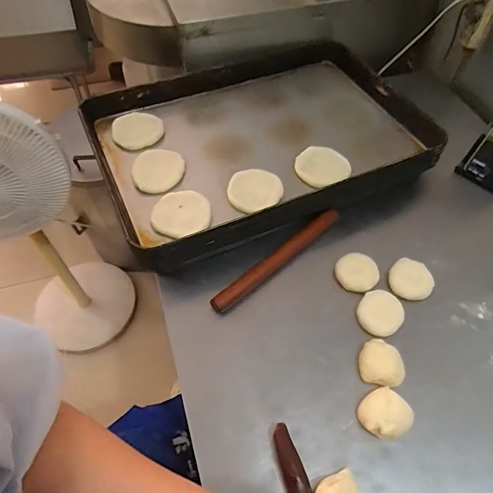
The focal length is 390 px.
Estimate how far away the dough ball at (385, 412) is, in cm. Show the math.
Edge pixels: (366, 395), (404, 433)
Actual span: about 7.1 cm
Span in the image = sqrt((404 - 366)^2 + (433 - 395)^2) = 54 px
Depth = focal length * actual span / span in the image = 390 * 7.1 / 54 = 51.3 cm
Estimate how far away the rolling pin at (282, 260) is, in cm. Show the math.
Edge pixels: (213, 310), (337, 213)
Actual span: about 26.0 cm
Span in the image = sqrt((337 - 213)^2 + (310 - 213)^2) = 157 px
Depth = focal length * actual span / span in the image = 390 * 26.0 / 157 = 64.6 cm
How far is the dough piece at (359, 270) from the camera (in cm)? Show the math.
Edge pixels: (334, 272), (379, 272)
Actual span: about 7.3 cm
Span in the image = 379 - 334 = 45 px
Depth = focal length * actual span / span in the image = 390 * 7.3 / 45 = 63.3 cm
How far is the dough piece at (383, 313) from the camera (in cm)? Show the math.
Edge pixels: (355, 312), (404, 312)
Actual span: about 7.4 cm
Span in the image = 404 - 355 = 49 px
Depth = focal length * actual span / span in the image = 390 * 7.4 / 49 = 58.9 cm
